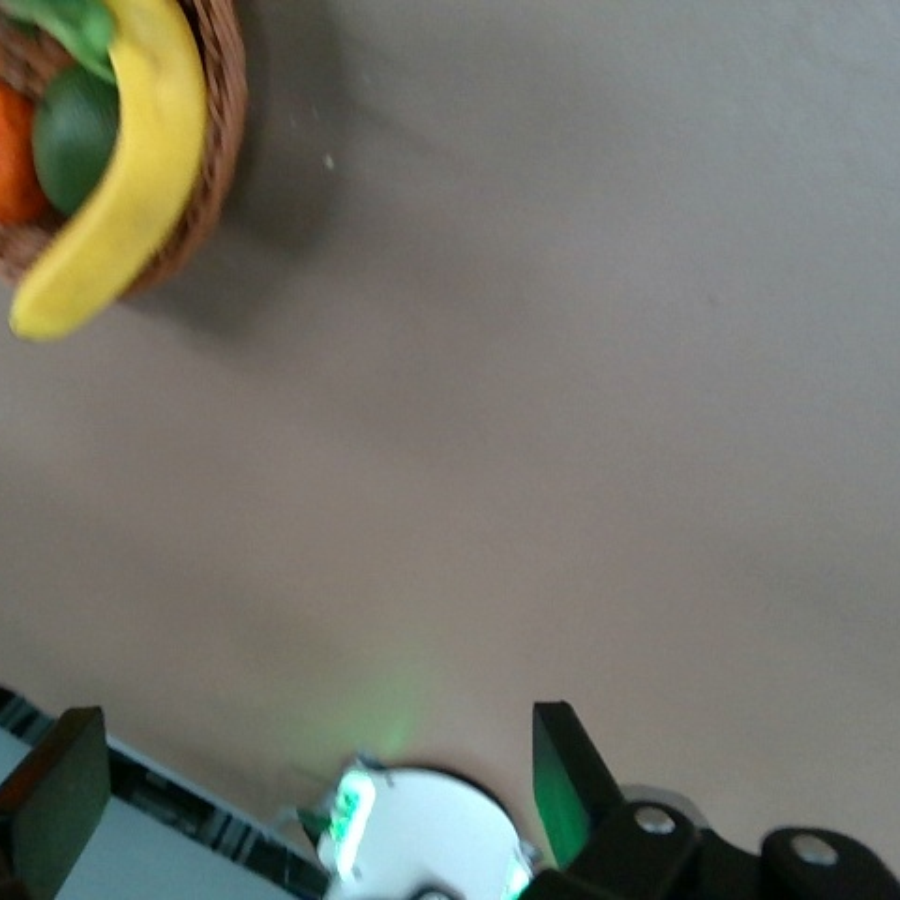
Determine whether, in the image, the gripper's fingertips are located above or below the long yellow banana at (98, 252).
below

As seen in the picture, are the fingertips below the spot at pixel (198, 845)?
no

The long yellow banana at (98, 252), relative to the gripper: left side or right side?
left

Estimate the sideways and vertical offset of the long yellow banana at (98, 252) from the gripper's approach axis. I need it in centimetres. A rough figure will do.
left 11; up 13

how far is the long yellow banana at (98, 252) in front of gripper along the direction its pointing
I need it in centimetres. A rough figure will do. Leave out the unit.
20

